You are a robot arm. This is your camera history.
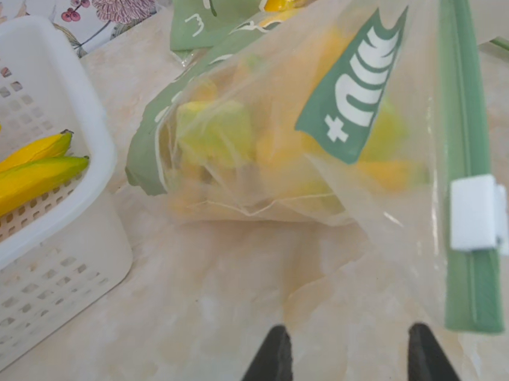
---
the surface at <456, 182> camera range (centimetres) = 8.3
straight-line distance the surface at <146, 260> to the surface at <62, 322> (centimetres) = 5.9
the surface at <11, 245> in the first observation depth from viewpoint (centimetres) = 23.3
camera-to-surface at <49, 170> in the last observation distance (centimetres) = 38.6
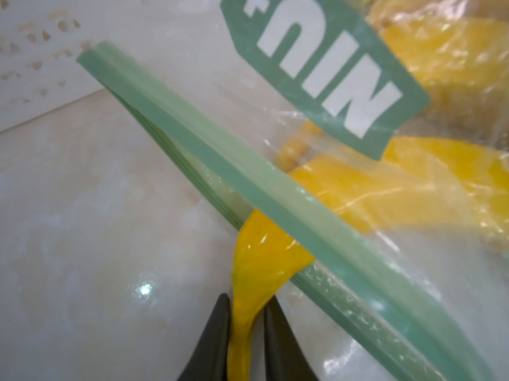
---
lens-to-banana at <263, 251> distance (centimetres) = 8.2
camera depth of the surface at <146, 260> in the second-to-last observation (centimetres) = 33.7
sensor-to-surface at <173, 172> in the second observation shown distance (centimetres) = 11.0
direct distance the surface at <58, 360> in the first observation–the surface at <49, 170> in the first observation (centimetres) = 14.3
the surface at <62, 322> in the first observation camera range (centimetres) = 32.3
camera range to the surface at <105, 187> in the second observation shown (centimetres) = 10.9
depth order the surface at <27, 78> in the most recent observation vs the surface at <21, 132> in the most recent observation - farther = surface at <21, 132> in the most recent observation
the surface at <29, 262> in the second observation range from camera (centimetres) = 10.2
